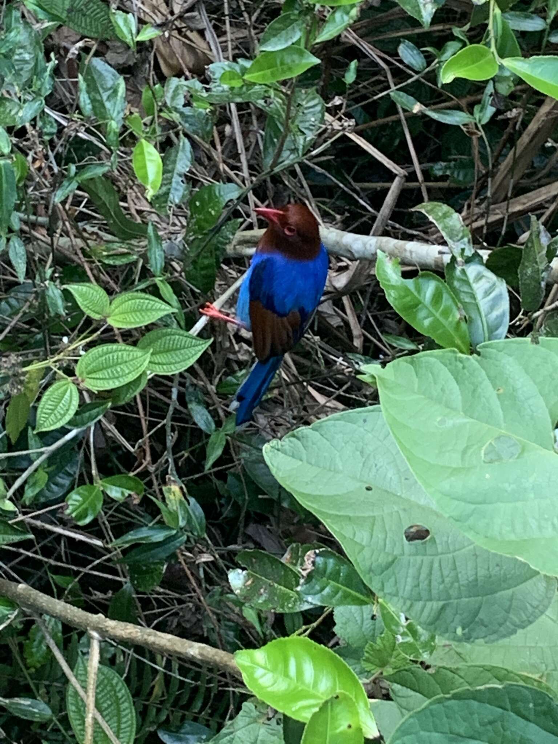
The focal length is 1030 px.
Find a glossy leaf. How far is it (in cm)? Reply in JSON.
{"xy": [301, 678], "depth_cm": 84.6}
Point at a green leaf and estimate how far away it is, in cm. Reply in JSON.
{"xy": [424, 303], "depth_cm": 93.9}
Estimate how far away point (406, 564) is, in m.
0.86
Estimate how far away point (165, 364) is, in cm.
119.3
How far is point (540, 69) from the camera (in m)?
0.90
